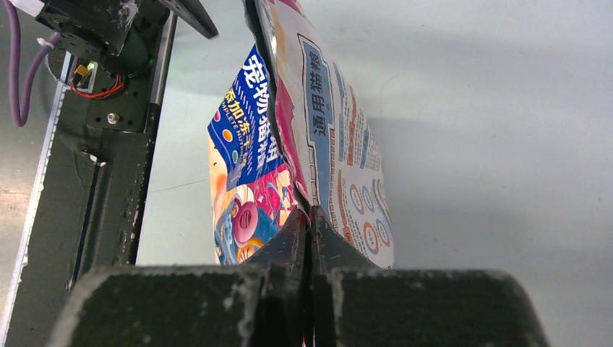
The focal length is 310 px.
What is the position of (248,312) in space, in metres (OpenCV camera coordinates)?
(-0.007, 0.015, 0.034)

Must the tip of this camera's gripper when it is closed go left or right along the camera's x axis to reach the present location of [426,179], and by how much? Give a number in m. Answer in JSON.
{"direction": "right", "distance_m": 0.168}

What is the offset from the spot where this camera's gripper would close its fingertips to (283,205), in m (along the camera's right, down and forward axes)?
(-0.015, 0.001, 0.032)

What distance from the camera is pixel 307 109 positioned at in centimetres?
16.0

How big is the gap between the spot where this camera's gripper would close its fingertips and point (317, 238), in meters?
0.049

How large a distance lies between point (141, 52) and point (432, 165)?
419mm

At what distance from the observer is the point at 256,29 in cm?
13.5

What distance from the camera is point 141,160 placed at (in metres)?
0.405

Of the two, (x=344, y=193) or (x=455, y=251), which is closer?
(x=344, y=193)

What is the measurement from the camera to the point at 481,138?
0.460 meters

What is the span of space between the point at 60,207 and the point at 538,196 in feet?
2.143

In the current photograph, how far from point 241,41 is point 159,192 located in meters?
0.239

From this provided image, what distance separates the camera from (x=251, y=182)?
222 millimetres

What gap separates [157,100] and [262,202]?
30.1cm

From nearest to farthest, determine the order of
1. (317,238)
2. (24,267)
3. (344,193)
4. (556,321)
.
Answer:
(317,238), (344,193), (24,267), (556,321)

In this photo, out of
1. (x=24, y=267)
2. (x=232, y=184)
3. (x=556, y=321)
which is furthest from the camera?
(x=556, y=321)

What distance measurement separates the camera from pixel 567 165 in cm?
46.8

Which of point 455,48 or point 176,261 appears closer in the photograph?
point 176,261

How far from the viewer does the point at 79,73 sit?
0.406m

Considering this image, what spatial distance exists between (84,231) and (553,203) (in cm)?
64.6

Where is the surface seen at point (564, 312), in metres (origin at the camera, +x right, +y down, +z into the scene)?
(0.360, 0.195, 0.434)

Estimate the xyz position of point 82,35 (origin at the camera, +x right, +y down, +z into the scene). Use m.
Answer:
(-0.220, -0.135, 0.299)

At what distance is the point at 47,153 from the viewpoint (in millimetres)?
393

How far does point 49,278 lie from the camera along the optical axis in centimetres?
37.1

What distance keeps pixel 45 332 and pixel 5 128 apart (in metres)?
0.258

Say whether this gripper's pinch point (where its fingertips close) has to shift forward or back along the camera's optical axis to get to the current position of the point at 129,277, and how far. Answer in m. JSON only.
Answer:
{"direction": "back", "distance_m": 0.115}

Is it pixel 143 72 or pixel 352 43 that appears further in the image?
pixel 352 43
